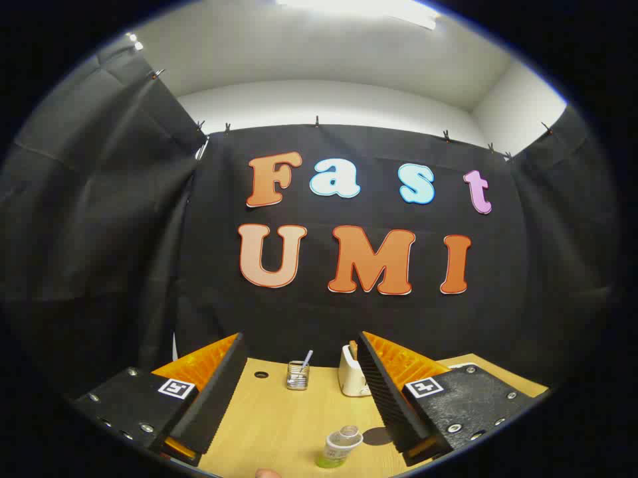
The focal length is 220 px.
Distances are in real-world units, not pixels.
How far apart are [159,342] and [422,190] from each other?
1462 millimetres

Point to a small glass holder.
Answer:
(298, 375)

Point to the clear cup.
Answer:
(343,443)

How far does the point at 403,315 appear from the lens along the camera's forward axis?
2.730 ft

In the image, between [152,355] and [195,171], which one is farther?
[195,171]

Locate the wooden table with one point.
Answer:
(285, 425)

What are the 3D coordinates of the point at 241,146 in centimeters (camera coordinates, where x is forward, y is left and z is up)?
(102.2, 40.5, 57.8)

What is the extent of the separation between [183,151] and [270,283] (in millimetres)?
850

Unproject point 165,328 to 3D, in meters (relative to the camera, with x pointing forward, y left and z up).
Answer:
(0.692, 0.662, -0.445)

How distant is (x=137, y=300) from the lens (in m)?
0.590

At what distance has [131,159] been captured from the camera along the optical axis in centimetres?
52.3

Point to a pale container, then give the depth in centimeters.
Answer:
[352, 379], 51.1 centimeters

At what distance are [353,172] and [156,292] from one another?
1.081 meters

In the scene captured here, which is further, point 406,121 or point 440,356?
point 406,121

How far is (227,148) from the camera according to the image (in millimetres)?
1016

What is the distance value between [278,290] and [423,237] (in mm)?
690

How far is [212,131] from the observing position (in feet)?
3.766

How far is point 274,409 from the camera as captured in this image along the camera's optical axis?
42.0 centimetres

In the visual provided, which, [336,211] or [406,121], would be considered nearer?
[336,211]

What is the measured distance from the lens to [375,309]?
834mm

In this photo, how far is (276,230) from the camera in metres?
0.906

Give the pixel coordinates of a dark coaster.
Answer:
(377, 435)
